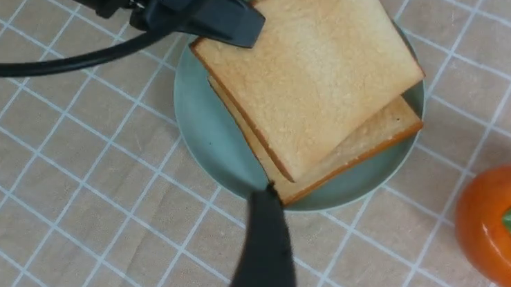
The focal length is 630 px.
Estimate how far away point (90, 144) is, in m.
0.513
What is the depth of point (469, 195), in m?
0.406
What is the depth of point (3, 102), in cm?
54.1
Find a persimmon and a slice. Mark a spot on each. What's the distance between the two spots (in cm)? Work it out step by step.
Persimmon: at (497, 196), depth ≈ 39.3 cm
Slice: at (328, 68), depth ≈ 40.6 cm
Offset across the image ≈ 13.0 cm
Depth offset = 40.6 − 39.3 = 1.3 cm
Distance = √(offset across the image² + depth offset²) = √(13.0² + 1.3²) = 13.1 cm
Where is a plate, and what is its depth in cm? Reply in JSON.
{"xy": [208, 128], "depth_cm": 49.3}
